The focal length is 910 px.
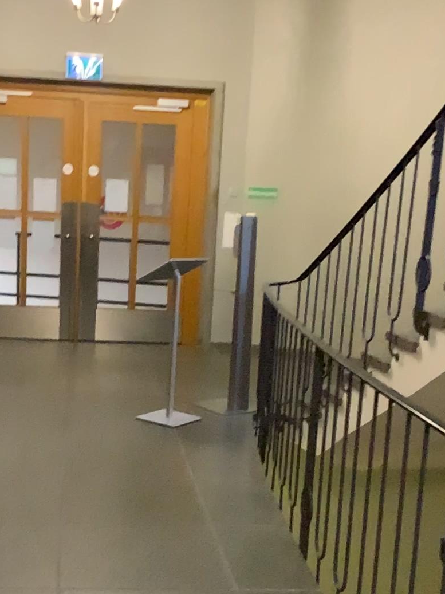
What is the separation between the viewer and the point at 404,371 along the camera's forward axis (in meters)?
4.61

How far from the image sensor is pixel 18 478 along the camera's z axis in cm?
440

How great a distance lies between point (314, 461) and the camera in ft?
12.7

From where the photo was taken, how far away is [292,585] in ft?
11.5

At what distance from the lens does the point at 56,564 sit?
3.48 metres

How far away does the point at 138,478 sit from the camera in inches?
179
